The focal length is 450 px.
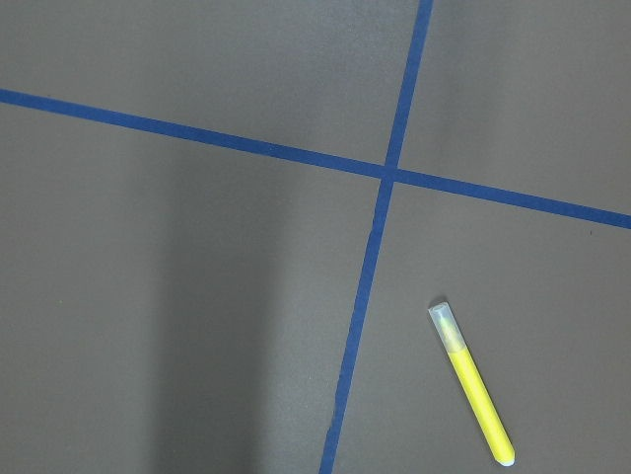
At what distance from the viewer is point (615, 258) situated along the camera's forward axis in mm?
349

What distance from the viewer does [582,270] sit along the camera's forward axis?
0.350 m

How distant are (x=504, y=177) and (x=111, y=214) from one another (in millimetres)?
303

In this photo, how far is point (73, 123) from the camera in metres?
0.350

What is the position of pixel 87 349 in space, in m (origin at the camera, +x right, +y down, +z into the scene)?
(-0.181, 0.090, 0.360)

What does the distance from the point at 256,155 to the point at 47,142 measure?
0.533ft

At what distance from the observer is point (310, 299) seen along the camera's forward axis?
35.5cm

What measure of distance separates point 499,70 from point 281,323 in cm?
25.4

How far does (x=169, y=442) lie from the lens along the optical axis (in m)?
0.363

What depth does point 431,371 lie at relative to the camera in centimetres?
35.7

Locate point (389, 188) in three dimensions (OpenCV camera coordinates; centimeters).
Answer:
(5.7, -3.6, 34.8)

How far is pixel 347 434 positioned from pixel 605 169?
286 millimetres

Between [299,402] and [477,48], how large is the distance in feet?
0.996

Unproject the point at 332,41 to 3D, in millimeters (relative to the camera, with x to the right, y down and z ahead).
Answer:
(13, -145, 342)

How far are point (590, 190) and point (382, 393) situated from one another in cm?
22.4

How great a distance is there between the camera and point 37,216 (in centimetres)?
35.5

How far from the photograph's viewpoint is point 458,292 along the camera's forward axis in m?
0.352

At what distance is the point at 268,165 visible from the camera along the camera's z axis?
34.9 centimetres
